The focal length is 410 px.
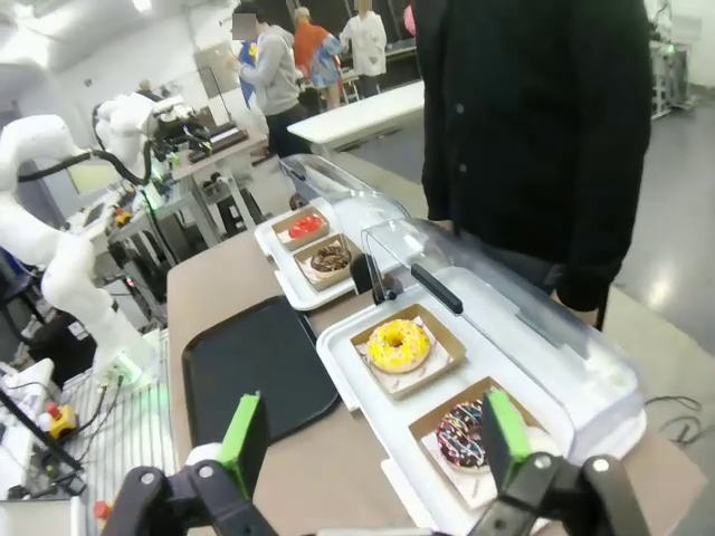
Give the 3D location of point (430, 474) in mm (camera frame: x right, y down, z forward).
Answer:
(91, 220, 423)

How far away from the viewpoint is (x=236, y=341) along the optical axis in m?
0.813

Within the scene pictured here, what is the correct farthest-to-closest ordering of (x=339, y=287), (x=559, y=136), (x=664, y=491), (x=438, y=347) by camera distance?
(x=339, y=287) > (x=438, y=347) > (x=559, y=136) > (x=664, y=491)

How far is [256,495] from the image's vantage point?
492mm

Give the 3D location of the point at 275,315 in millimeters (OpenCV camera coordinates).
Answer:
(-157, 72, 835)

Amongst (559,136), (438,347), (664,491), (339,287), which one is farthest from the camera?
(339,287)

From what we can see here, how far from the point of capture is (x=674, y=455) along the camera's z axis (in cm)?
31.5

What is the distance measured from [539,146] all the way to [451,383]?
32.2 cm

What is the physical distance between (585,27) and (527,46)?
0.077m

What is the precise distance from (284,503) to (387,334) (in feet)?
0.928

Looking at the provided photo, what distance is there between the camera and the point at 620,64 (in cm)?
30.6

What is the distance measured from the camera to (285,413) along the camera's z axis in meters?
0.600

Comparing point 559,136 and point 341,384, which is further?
point 341,384

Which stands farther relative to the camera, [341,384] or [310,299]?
[310,299]

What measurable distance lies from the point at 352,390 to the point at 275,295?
40.2cm

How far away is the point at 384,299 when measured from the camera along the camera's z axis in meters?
0.706

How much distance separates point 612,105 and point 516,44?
0.129m

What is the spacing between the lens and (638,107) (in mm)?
324

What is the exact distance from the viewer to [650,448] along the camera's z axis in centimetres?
33.7

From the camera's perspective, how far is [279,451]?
0.543 metres

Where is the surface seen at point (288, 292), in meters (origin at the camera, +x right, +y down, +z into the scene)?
(-0.133, 0.024, 0.864)

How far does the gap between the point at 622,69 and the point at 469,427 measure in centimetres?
42.9

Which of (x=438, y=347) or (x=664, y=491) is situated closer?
(x=664, y=491)
